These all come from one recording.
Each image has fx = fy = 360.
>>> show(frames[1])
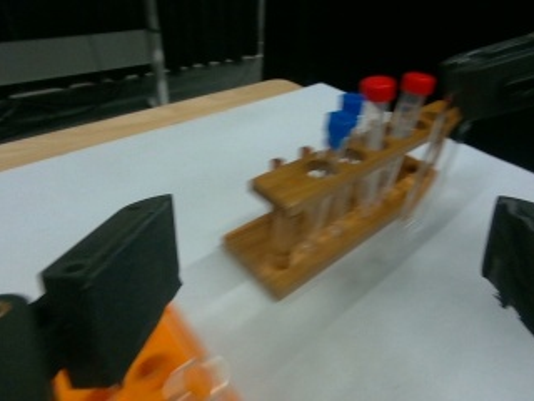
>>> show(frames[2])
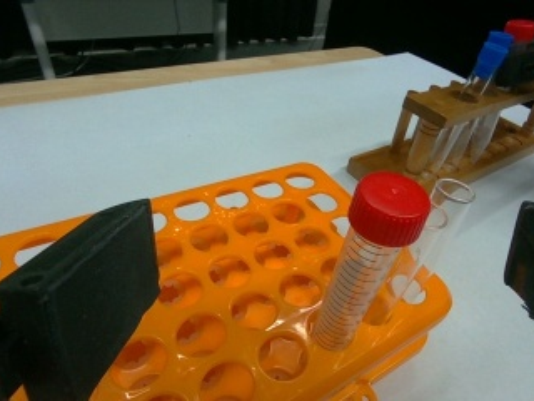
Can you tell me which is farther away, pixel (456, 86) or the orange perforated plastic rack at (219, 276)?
pixel (456, 86)
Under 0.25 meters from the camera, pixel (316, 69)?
nope
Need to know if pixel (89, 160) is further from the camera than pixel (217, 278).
yep
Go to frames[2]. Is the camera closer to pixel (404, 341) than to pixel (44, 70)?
yep
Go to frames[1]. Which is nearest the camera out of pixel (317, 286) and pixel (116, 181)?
pixel (317, 286)
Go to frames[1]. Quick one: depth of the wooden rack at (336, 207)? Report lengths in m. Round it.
0.28 meters
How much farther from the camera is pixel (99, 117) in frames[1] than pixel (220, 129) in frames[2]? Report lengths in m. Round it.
1.49 meters
